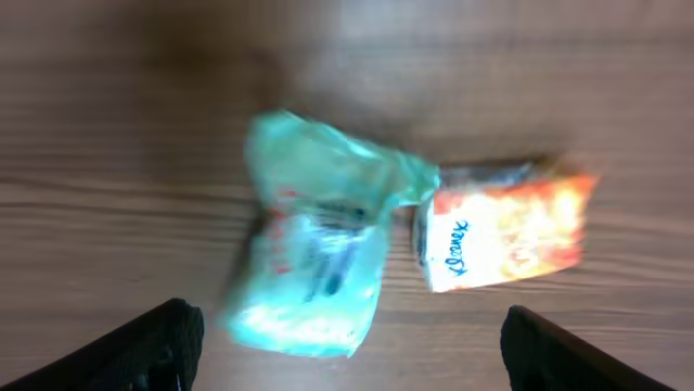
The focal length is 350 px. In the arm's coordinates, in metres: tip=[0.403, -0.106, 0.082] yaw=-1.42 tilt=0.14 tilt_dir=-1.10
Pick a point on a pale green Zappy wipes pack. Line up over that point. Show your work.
Pale green Zappy wipes pack: at (333, 180)
Going straight down, the gripper lands at: (328, 227)
Error right in the picture: about 0.003 m
Error up in the picture: about 0.018 m
Picture right, in the arm's axes = (cos(yaw), sin(yaw)) = (cos(-1.42), sin(-1.42)) = (0.150, -0.989)
Picture up, in the arm's axes = (-sin(yaw), cos(yaw)) = (0.989, 0.150)
Move = error right * picture right + error up * picture up = 0.003 * (0.150, -0.989) + 0.018 * (0.989, 0.150) = (0.018, 0.000) m
Target = tip + move = (0.403, -0.106) + (0.018, 0.000) = (0.421, -0.106) m
Distance to move = sqrt(0.018^2 + 0.000^2) = 0.018 m
Lined up before the move (within 0.02 m)? 0.018 < 0.02, so yes
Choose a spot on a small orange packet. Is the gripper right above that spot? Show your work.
Small orange packet: at (500, 221)
Going straight down, the gripper lands at: (328, 227)
Error right in the picture: about 0.081 m
Error up in the picture: about -0.007 m
Picture right, in the arm's axes = (cos(yaw), sin(yaw)) = (cos(-1.42), sin(-1.42)) = (0.150, -0.989)
Picture up, in the arm's axes = (-sin(yaw), cos(yaw)) = (0.989, 0.150)
Move = error right * picture right + error up * picture up = 0.081 * (0.150, -0.989) + (-0.007) * (0.989, 0.150) = (0.005, -0.081) m
Target = tip + move = (0.403, -0.106) + (0.005, -0.081) = (0.408, -0.187) m
Distance to move = sqrt(0.005^2 + (-0.081)^2) = 0.081 m
Lined up (within 0.02 m)? 0.081 >= 0.02, so no
